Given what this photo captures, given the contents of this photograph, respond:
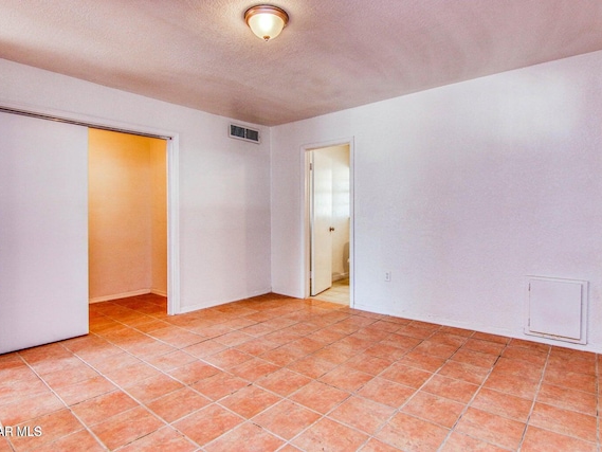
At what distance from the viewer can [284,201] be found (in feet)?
16.1

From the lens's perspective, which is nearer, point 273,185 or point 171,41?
point 171,41

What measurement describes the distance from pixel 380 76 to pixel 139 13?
1985mm

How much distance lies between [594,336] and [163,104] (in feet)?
15.0

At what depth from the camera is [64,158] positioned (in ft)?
10.5

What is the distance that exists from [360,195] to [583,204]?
2.06 metres

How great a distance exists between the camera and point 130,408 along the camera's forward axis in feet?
6.75

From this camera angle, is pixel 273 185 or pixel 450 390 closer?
pixel 450 390

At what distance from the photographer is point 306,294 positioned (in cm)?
475

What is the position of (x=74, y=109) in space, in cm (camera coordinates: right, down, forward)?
(-206, -106, 321)

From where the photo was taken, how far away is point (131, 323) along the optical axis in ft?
12.2

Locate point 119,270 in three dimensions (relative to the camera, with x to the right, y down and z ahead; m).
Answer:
(-2.53, 0.62, 4.91)

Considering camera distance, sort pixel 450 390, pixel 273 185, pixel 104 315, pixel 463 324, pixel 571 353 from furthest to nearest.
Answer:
pixel 273 185
pixel 104 315
pixel 463 324
pixel 571 353
pixel 450 390

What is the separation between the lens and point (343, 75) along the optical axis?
313 centimetres

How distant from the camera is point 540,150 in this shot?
9.66ft

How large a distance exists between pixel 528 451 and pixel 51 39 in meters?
3.83

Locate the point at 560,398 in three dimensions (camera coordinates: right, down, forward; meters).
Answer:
(1.59, 1.05, 2.11)

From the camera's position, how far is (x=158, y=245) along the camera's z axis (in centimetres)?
508

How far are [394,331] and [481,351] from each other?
30.8 inches

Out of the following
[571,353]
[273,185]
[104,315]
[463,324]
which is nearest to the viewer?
[571,353]

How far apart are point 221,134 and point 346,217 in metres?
2.86

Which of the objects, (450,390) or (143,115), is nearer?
(450,390)

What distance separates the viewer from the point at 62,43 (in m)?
2.58
